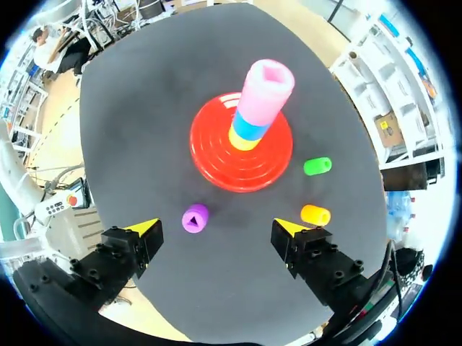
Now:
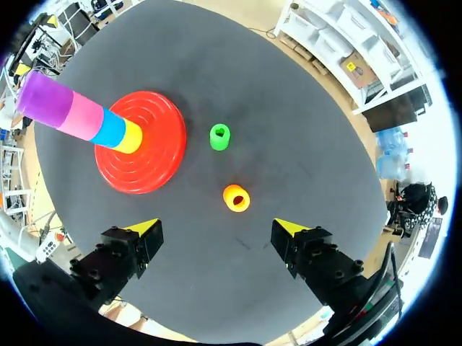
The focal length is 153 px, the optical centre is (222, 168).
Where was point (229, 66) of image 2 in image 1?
[326, 108]
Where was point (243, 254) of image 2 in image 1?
hidden
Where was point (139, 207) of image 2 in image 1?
[226, 203]
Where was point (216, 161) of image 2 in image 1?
[306, 182]
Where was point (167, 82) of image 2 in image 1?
hidden
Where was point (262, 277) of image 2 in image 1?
[297, 287]
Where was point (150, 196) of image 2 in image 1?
[243, 196]
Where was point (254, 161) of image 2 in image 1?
[328, 191]
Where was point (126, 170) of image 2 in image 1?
[234, 164]
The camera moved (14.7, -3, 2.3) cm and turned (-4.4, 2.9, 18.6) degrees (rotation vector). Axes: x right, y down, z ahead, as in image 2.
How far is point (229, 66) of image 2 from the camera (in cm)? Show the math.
Match in image 1: (326, 108)
Lens distortion: too large to triangulate
Depth ≈ 23.5 cm
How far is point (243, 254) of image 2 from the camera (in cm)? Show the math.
Match in image 1: hidden, so can't triangulate
Depth ≈ 22.7 cm
